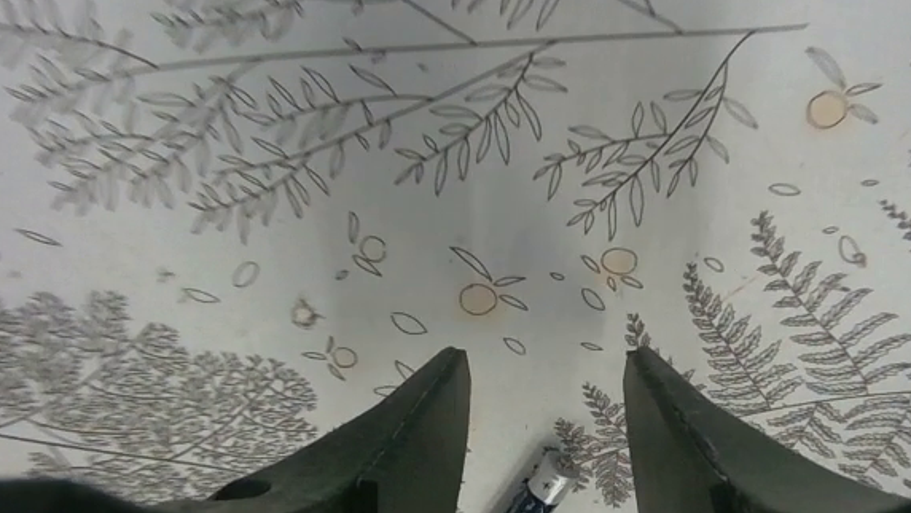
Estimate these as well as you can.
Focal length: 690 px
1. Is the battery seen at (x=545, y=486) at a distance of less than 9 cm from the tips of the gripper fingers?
Yes.
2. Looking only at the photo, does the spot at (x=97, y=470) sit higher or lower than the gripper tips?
Lower.
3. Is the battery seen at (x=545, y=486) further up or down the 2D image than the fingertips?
Down.
